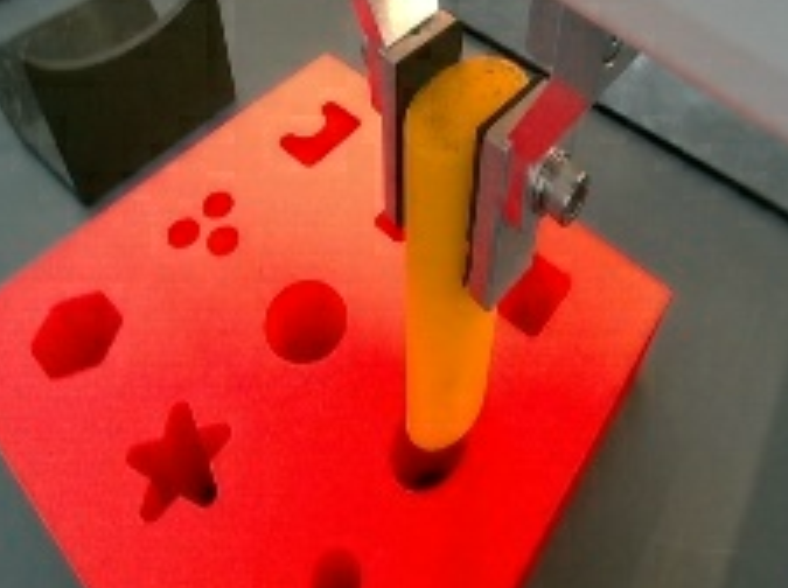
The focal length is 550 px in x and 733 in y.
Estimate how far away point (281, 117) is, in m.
0.30
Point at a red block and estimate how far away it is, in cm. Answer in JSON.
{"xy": [218, 477], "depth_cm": 20.1}
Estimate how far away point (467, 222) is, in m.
0.13
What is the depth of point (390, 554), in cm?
19.0
